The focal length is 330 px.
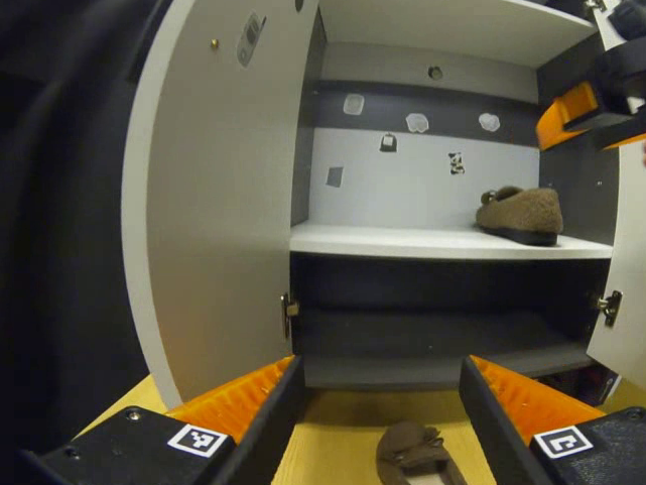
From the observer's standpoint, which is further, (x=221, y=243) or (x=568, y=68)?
(x=568, y=68)

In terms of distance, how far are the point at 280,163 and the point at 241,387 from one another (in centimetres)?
24.5

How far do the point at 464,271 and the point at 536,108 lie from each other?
44.8cm

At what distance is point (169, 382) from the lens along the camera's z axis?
0.14 m

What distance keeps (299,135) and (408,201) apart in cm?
27.5

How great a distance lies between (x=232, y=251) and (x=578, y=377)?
0.54 m

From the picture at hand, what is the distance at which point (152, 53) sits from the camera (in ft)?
0.34

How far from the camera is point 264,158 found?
258 millimetres

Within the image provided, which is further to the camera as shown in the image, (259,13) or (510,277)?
(510,277)

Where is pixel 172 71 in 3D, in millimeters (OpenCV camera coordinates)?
(-68, -78, 108)

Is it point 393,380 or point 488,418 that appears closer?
point 488,418

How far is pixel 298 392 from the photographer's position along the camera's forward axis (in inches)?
5.63

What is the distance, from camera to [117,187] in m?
0.57

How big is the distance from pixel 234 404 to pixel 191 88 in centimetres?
15.3

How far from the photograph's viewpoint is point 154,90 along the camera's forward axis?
105mm

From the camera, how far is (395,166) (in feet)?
1.98

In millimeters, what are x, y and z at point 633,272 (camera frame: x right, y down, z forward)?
(405, 57, 278)

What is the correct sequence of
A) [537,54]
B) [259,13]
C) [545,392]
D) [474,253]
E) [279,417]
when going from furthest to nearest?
[537,54], [474,253], [259,13], [279,417], [545,392]

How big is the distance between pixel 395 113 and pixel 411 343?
483 millimetres

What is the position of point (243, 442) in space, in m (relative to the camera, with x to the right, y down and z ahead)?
(-0.028, 0.070, 0.081)

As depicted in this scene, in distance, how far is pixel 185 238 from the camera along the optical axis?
153 millimetres

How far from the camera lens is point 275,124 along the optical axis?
27.0 cm

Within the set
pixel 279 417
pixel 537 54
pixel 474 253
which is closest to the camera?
pixel 279 417
